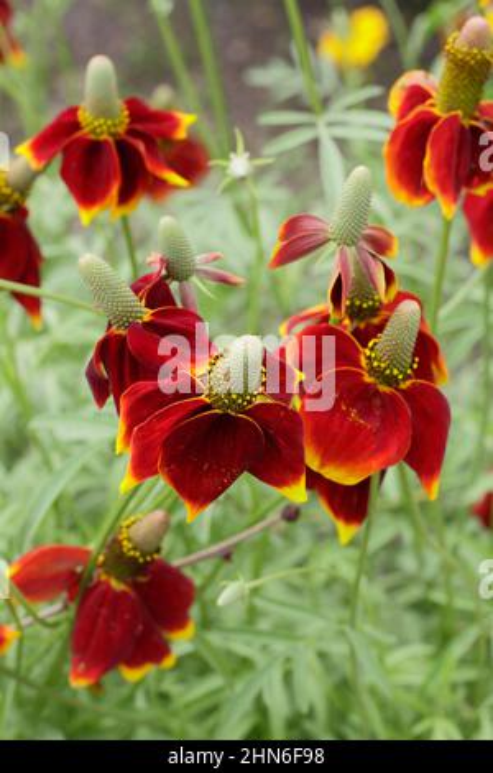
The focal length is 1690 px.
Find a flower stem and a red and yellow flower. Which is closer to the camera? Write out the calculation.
Flower stem: at (363, 551), depth ≈ 39.1 cm
Red and yellow flower: at (372, 411), depth ≈ 35.2 cm
Comparison: 35.2 < 39.1
Closer: red and yellow flower
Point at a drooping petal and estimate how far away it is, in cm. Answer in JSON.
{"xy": [428, 433], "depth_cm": 35.7}
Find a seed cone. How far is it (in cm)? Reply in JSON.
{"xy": [352, 208], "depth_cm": 35.1}
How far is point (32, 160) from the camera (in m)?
0.422
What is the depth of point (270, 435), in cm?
34.1
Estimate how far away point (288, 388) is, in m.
0.343
